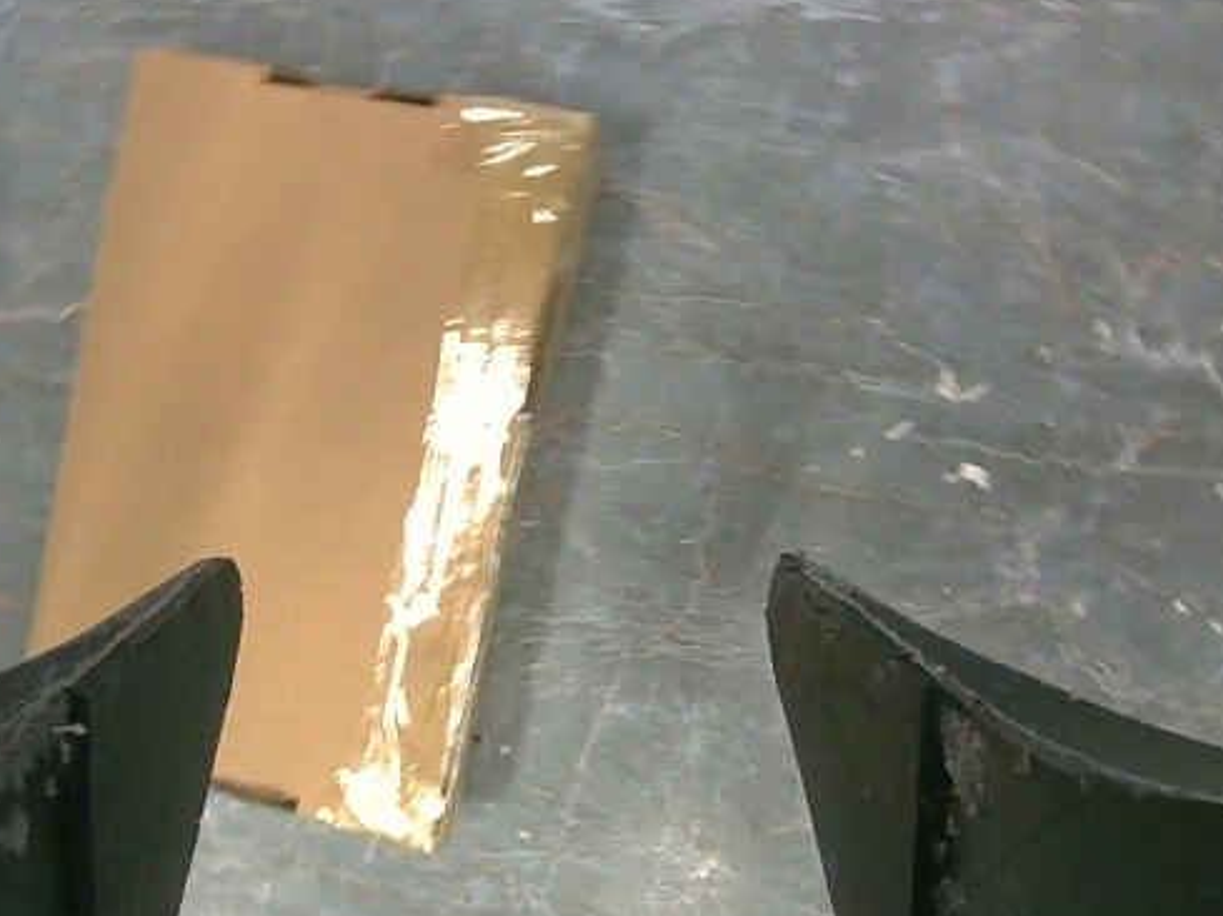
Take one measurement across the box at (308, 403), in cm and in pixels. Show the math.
Real span ≈ 19.3 cm
Opposite edges: (232, 788), (370, 94)
Apparent span = √((370 - 232)² + (788 - 94)²) = 708 px
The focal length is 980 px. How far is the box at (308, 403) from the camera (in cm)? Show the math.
Depth = focal length · real span / apparent span = 980 · 19.3 / 708 = 26.7 cm
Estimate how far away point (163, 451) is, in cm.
27.4
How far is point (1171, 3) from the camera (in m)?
0.256
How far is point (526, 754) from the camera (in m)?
0.293
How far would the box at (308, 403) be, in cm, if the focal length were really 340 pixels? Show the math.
Depth = focal length · real span / apparent span = 340 · 19.3 / 708 = 9.3 cm
